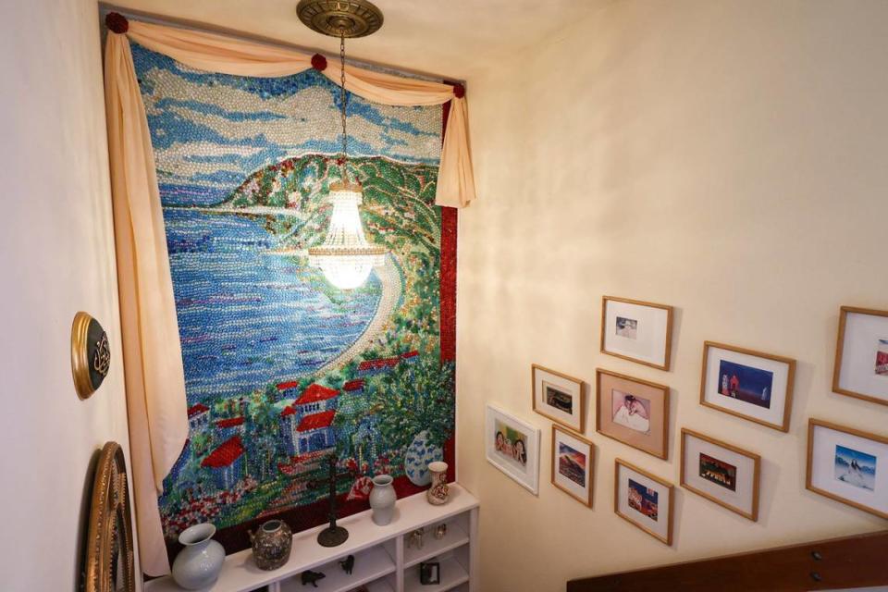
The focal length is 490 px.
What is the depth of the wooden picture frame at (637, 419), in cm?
193.3
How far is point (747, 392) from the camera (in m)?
1.54
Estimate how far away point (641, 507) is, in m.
1.93
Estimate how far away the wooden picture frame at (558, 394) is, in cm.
229.1
